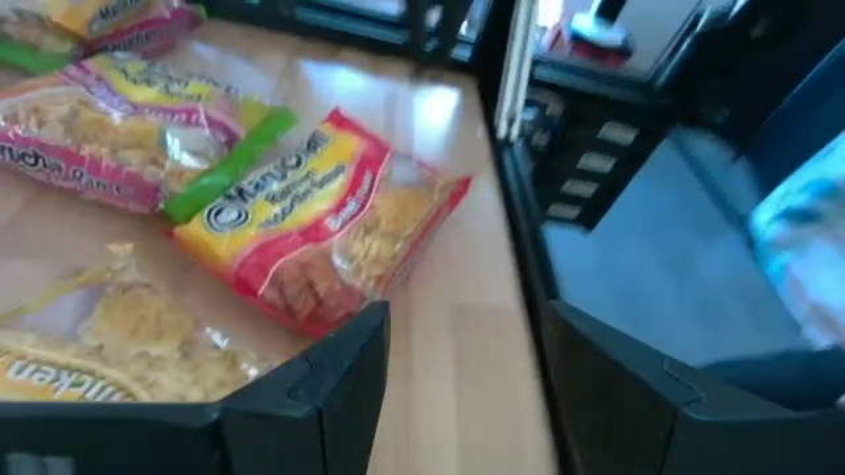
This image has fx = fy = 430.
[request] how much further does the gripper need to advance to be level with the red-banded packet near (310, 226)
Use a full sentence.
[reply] Along the gripper's pointing direction, the red-banded packet near (310, 226) lies ahead of the fingertips by 12.3cm.
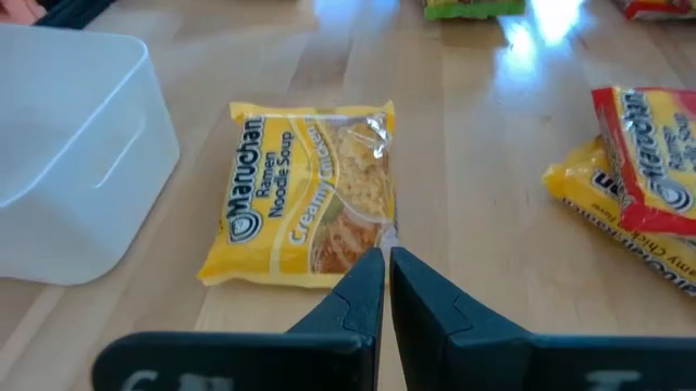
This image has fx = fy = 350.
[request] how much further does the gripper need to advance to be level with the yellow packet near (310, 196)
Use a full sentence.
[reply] Along the gripper's pointing direction, the yellow packet near (310, 196) lies ahead of the fingertips by 10.3cm.
